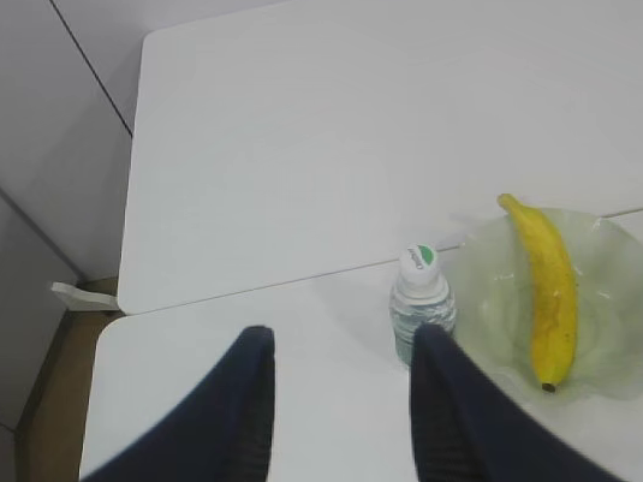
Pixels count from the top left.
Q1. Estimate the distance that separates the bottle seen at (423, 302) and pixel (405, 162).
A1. 32.3 cm.

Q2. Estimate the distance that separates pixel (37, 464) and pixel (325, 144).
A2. 103.7 cm.

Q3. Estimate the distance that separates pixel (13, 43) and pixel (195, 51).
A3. 33.5 cm.

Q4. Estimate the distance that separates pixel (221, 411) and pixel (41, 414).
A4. 154.1 cm.

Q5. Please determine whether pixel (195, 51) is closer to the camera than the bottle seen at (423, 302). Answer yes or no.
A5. No.

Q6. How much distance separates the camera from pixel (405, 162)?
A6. 78.8 cm.

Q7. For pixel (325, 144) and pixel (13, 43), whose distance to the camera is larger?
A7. Pixel (13, 43).

